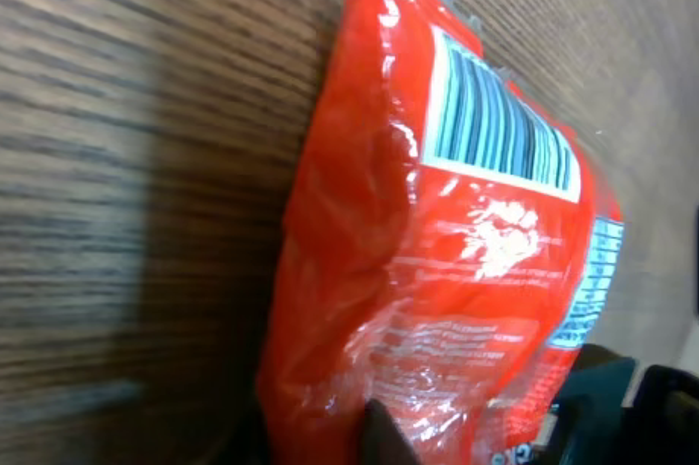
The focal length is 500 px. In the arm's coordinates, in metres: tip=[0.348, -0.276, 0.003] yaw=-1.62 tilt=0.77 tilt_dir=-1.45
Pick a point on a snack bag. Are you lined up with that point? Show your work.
Snack bag: pixel (453, 224)
Going straight down, the gripper lands at: (259, 392)
Offset right in the image ≈ 0.017 m
Offset up in the image ≈ 0.042 m
Image right, in the arm's axes = (cos(yaw), sin(yaw)) = (cos(-1.62), sin(-1.62)) = (-0.049, -0.999)
Image up, in the arm's axes = (-sin(yaw), cos(yaw)) = (0.999, -0.049)
Move = offset right × image right + offset up × image up = 0.017 × (-0.049, -0.999) + 0.042 × (0.999, -0.049) = (0.041, -0.019) m
Goal = tip + move = (0.348, -0.276) + (0.041, -0.019) = (0.389, -0.295) m
Length of the move = √(0.041² + (-0.019)²) = 0.045 m
Lined up (within 0.02 m)? 0.045 ≥ 0.02, so no
